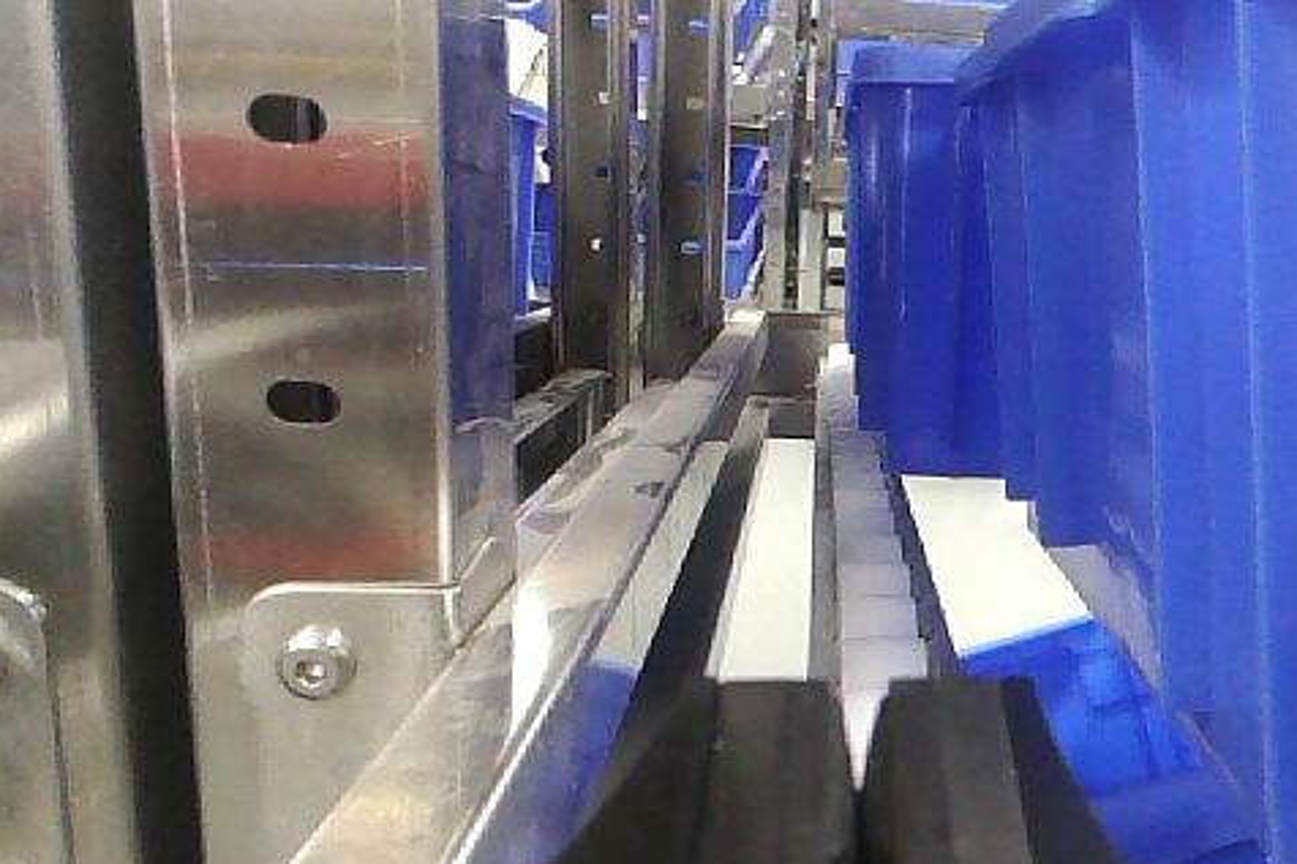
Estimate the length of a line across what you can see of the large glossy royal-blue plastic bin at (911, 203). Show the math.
Actual size ~ 18.9 cm
Edge pixels: (901, 43), (930, 473)
Apparent size = sqrt((930 - 901)**2 + (473 - 43)**2) = 431 px
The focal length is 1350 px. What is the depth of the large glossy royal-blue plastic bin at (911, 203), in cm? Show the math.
Depth = focal length * actual size / apparent size = 1350 * 18.9 / 431 = 59.2 cm
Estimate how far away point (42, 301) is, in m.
0.233
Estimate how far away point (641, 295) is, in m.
0.898
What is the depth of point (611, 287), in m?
0.859
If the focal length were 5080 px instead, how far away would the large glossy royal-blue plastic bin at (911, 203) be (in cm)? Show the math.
Depth = focal length * actual size / apparent size = 5080 * 18.9 / 431 = 222.8 cm
